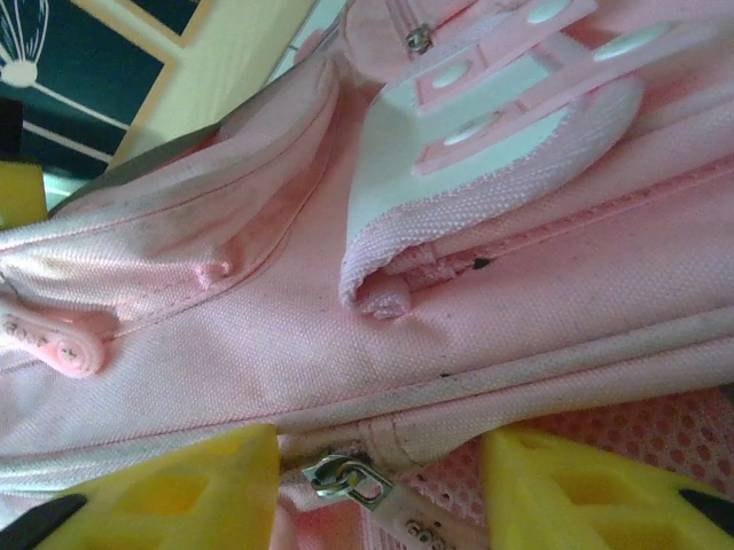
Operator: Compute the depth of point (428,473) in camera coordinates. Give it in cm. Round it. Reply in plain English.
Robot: The estimated depth of point (428,473) from the camera is 9 centimetres.
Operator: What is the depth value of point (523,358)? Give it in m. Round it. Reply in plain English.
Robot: The distance from the camera to point (523,358) is 0.08 metres.
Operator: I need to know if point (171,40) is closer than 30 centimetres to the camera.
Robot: no
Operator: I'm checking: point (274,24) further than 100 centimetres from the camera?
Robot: no
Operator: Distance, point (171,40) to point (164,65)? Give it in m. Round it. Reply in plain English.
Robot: Straight-line distance, point (171,40) to point (164,65): 0.03 metres.
